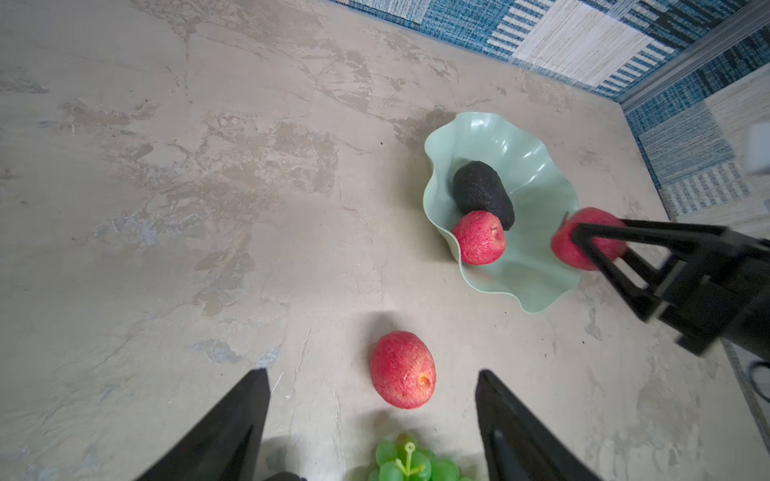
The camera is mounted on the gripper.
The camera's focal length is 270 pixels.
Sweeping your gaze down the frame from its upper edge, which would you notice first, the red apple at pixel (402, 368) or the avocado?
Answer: the avocado
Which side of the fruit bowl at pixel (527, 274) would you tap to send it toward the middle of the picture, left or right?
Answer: right
